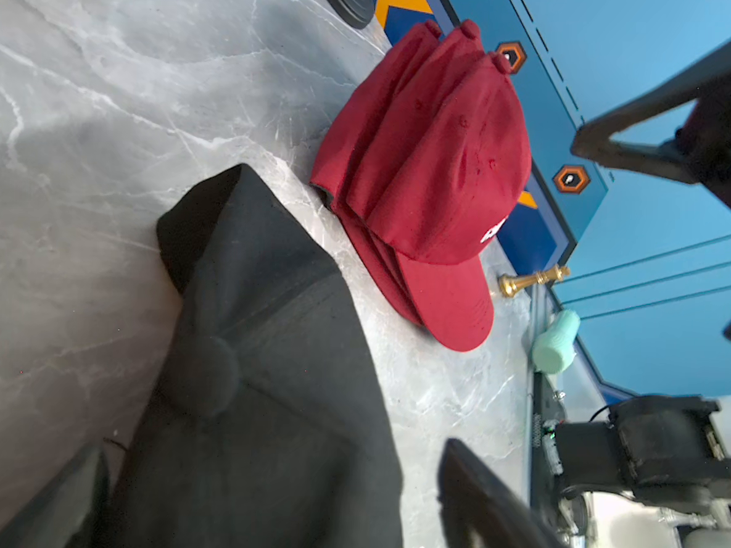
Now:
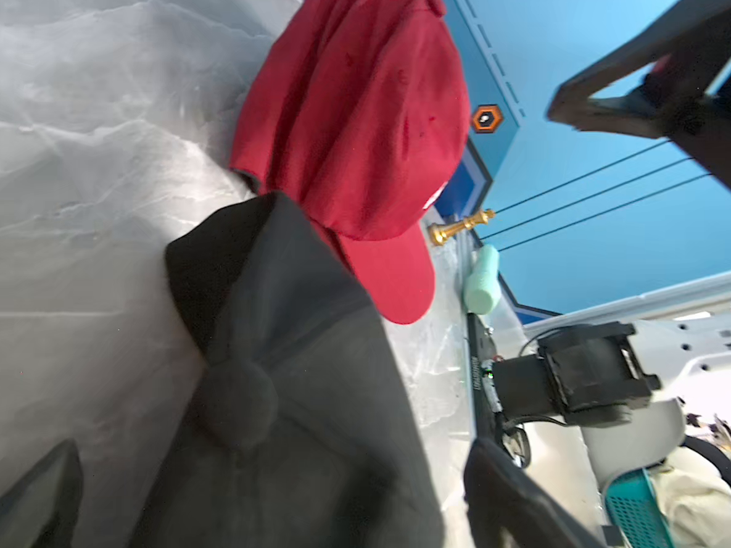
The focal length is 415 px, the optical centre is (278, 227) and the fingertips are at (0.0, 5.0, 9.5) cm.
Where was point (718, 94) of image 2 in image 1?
out of view
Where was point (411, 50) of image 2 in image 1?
[473, 100]
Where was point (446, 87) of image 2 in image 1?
[507, 134]
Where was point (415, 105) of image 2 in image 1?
[474, 146]
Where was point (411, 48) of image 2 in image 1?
[474, 98]
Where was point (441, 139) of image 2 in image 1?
[500, 179]
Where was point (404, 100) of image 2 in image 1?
[463, 140]
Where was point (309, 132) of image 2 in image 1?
[378, 160]
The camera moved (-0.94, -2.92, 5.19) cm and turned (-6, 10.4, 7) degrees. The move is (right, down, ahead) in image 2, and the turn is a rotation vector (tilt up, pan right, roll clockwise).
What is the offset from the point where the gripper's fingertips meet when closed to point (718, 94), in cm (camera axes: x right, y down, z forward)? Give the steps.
Match in image 1: out of view, so can't triangulate
Depth ≈ 17.9 cm
Right of the camera ≈ 19.1 cm
Down from the camera ≈ -5.4 cm
Offset = (right, down, depth) - fingertips = (19.1, -5.4, 17.9) - (0.0, 5.0, 9.5) = (19.1, -10.4, 8.4) cm
If I closed now, would that point be between the fingertips? no
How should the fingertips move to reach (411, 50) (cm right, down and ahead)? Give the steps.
Match in image 1: (473, 100)
Lens distortion: small
Corrected for the turn = (473, 100) rotated by (6, -10.4, -7) degrees = (375, 42)
Parallax in x = 375 - 411 = -36 px
Pixels from centre = 375 - 278 = 97 px
Depth = (focal length * move right - pixels from centre * move ahead) / parallax = (415 * (-0.94) - 97 * 5.19) / (-36) = (-390.1 - 503.43) / (-36) = -893.53 / (-36) = 24.8 cm
Right of the camera ≈ 8.0 cm
Down from the camera ≈ -9.9 cm
Offset = (right, down, depth) - fingertips = (8.0, -9.9, 24.8) - (0.0, 5.0, 9.5) = (8.0, -14.9, 15.3) cm
If I closed now, would that point be between the fingertips? no
